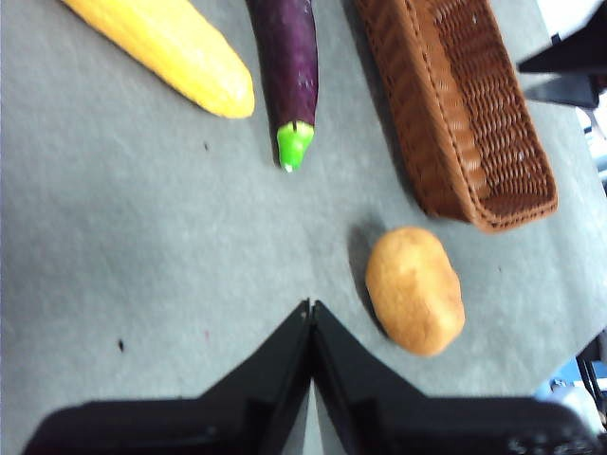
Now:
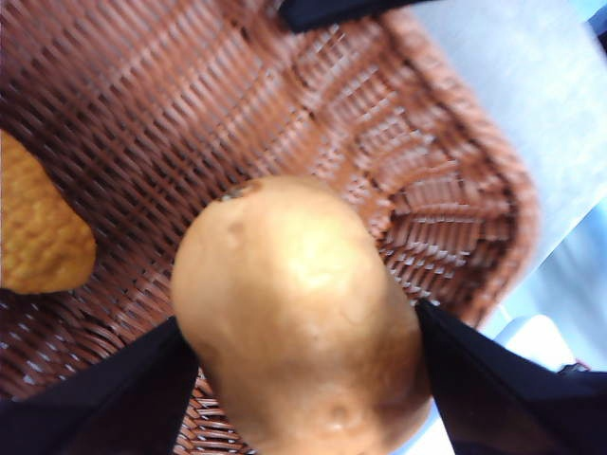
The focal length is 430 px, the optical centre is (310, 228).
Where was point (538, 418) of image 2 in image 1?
on the gripper
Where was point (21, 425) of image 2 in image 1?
on the gripper
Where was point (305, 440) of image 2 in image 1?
out of view
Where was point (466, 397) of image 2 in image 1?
moved
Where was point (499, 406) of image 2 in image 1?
on the gripper
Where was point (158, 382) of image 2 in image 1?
on the gripper
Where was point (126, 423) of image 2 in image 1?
on the gripper
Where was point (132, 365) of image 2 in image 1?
on the gripper
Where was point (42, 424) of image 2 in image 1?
on the gripper
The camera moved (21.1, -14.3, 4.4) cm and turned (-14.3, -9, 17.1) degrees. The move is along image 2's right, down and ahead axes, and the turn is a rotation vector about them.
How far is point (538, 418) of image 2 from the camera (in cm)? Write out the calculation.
In image 1: it moves with the camera, so can't triangulate
Depth ≈ 9.1 cm
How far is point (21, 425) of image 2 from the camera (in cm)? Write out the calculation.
In image 1: it moves with the camera, so can't triangulate
Depth ≈ 7.5 cm
